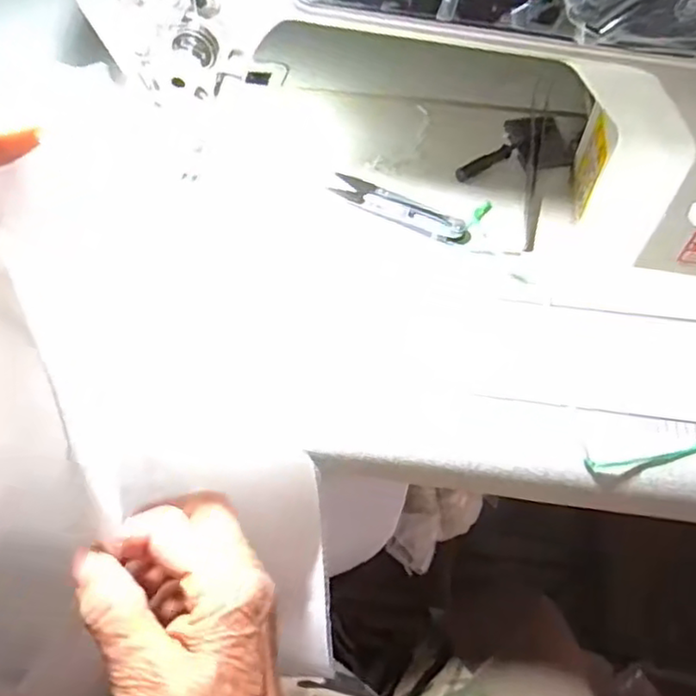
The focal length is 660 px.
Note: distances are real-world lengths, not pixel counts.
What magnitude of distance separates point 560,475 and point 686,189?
16.6cm

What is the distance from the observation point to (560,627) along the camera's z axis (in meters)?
0.540

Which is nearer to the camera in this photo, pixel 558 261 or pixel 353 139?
pixel 558 261

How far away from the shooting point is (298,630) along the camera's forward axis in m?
0.329

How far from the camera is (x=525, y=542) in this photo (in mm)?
925

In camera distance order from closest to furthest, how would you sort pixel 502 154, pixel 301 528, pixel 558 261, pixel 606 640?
pixel 301 528 → pixel 558 261 → pixel 502 154 → pixel 606 640

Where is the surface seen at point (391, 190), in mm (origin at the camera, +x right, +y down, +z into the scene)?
(29, -104, 437)

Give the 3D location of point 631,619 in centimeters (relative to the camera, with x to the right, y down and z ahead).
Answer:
(38.7, 37.0, 89.9)

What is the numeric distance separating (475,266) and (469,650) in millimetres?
345

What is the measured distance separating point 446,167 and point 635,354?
0.177m

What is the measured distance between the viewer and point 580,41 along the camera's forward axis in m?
0.287

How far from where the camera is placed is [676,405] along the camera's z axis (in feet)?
1.156

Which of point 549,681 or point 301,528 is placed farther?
point 549,681

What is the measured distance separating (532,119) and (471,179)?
0.231 feet

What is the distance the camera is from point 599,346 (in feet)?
1.221

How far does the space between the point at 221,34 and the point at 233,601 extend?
0.265 metres

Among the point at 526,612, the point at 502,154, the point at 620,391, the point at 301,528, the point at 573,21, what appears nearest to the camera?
the point at 573,21

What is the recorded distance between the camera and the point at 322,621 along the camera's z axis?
332mm

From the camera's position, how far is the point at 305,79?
0.502m

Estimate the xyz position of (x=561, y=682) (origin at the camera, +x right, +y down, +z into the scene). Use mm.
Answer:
(154, 241, 475)

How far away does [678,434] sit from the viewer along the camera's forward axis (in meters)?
0.346

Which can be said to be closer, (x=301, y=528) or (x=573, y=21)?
(x=573, y=21)

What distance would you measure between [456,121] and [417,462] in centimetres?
26.0
